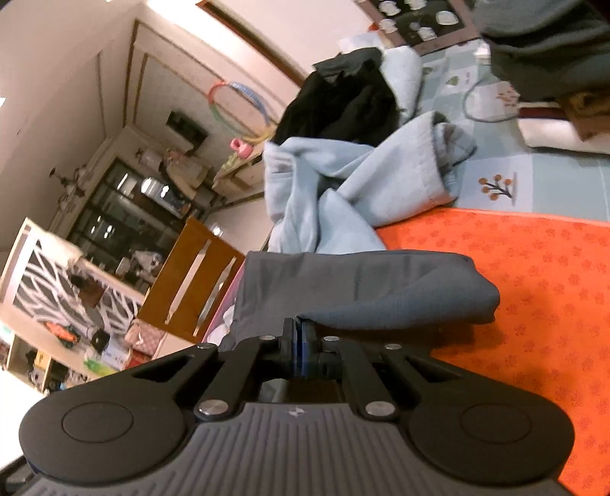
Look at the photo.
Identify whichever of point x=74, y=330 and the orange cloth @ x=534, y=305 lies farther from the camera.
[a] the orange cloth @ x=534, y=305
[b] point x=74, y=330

[b] point x=74, y=330

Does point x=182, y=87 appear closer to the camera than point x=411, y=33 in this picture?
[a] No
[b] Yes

[a] No

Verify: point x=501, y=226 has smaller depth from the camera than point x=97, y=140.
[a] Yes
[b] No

[a] Yes

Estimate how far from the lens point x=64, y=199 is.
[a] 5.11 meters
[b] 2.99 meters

[b] 2.99 meters

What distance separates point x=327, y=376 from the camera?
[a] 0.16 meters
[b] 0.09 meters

[b] 0.09 meters

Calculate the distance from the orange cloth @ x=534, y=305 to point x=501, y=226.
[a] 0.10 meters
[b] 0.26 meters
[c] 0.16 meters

[a] 0.10 meters

